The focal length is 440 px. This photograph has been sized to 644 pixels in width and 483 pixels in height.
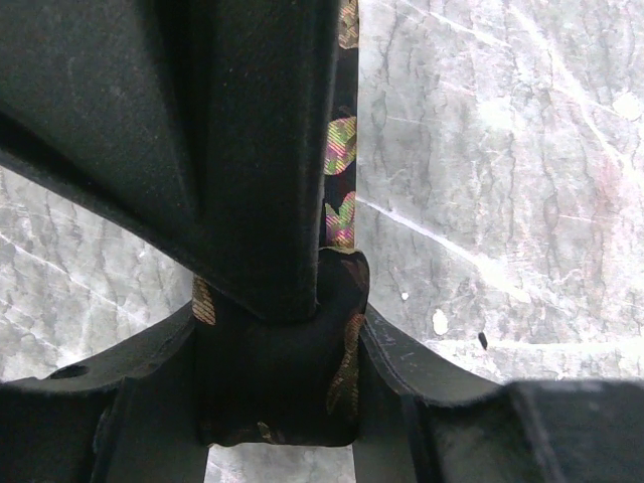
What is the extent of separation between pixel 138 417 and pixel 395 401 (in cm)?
4.2

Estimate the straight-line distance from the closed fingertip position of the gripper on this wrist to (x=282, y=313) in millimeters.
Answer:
48

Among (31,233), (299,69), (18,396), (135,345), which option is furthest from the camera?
(31,233)

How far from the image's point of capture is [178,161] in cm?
7.2

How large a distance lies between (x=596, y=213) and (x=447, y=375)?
0.120 meters

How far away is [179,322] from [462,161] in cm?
11.4

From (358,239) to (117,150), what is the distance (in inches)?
3.90

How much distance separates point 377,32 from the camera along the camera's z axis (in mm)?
163

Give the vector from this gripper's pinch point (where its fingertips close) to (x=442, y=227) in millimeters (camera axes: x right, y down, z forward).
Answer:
(56, -23, 9)

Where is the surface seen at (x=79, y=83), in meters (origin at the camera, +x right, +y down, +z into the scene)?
(-0.036, -0.024, 0.063)

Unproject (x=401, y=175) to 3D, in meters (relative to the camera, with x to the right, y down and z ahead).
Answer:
(0.029, -0.024, 0.159)

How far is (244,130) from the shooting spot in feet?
0.228

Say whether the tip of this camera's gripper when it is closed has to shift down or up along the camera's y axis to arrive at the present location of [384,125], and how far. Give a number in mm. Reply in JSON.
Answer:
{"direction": "up", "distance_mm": 61}

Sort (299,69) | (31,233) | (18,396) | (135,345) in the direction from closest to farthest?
(18,396) → (299,69) → (135,345) → (31,233)

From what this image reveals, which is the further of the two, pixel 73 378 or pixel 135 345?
pixel 135 345

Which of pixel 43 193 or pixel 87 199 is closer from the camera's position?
pixel 87 199

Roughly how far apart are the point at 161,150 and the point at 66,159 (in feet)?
0.055

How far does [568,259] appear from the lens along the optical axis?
16.0 centimetres

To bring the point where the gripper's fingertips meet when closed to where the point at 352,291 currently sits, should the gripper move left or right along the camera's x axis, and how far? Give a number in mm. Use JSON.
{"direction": "right", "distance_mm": 21}

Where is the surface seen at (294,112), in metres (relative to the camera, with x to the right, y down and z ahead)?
(-0.004, -0.020, 0.066)

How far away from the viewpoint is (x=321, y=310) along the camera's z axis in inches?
4.24

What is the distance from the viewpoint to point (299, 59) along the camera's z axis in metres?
0.061

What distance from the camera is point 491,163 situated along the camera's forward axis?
161mm

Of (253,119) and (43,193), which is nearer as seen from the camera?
(253,119)

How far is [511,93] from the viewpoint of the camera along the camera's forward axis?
16.4 centimetres

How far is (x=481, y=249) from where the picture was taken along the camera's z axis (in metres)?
0.158

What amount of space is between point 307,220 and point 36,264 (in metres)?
0.120
